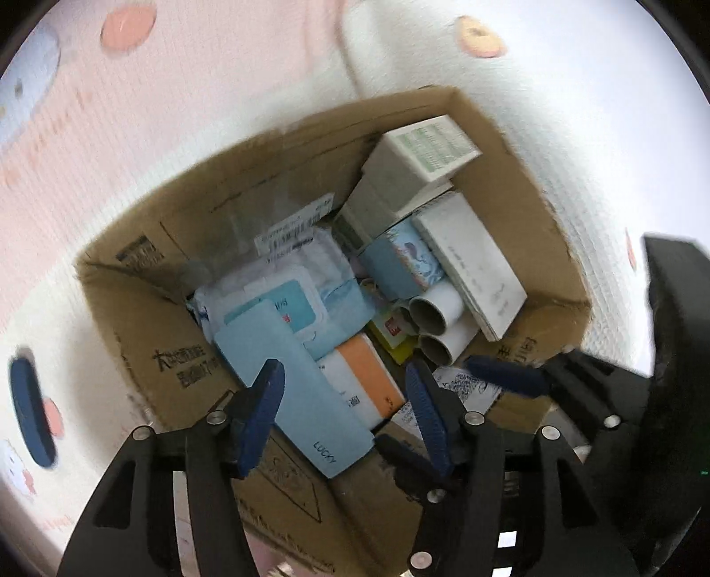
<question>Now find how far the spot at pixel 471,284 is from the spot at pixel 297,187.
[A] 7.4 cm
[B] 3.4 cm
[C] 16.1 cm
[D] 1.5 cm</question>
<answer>[C]</answer>
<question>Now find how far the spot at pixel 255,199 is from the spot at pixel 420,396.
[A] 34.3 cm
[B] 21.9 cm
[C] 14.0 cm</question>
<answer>[C]</answer>
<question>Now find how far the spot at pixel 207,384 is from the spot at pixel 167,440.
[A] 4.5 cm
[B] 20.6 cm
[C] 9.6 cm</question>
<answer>[C]</answer>
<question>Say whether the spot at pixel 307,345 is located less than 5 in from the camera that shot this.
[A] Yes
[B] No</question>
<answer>[B]</answer>
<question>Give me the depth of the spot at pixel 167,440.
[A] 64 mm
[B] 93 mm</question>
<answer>[A]</answer>
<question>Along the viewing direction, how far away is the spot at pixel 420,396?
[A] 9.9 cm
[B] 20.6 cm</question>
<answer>[A]</answer>
